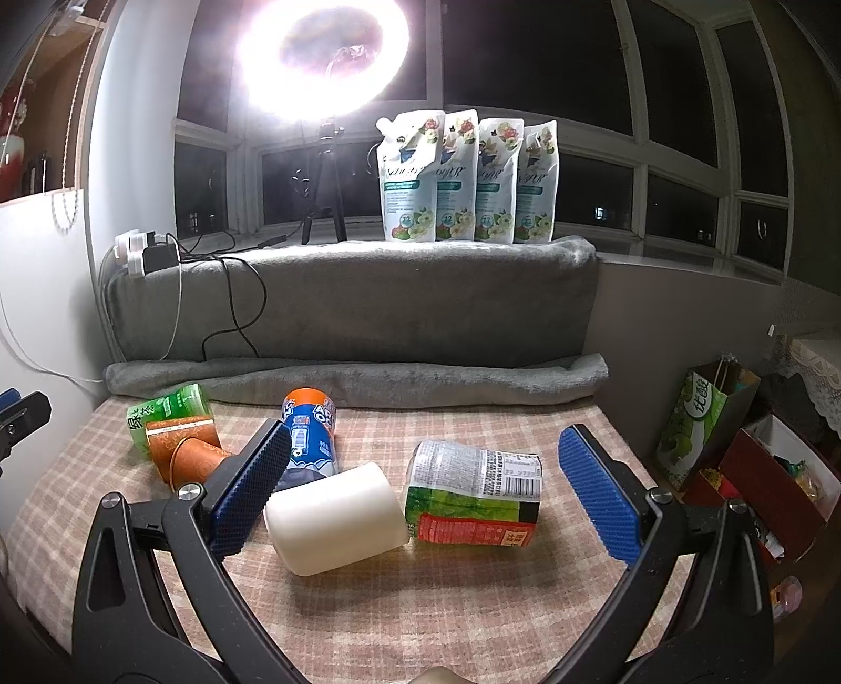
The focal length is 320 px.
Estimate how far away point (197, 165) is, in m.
0.741
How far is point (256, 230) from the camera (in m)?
1.057
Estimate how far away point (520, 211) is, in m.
0.489
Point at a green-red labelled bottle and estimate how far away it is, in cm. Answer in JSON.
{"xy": [473, 492], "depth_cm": 19.6}
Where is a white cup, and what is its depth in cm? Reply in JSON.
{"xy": [337, 519], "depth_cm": 18.4}
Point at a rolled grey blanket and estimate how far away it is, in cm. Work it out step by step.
Position in the image: (358, 376)
Endpoints: (356, 362), (356, 408)
Apparent size = 408 - 362 = 46 px
Actual size ≈ 5.9 cm
Depth = focal length * actual size / apparent size = 320 * 5.9 / 46 = 41.0 cm
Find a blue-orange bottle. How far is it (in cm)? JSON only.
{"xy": [310, 440], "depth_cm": 26.5}
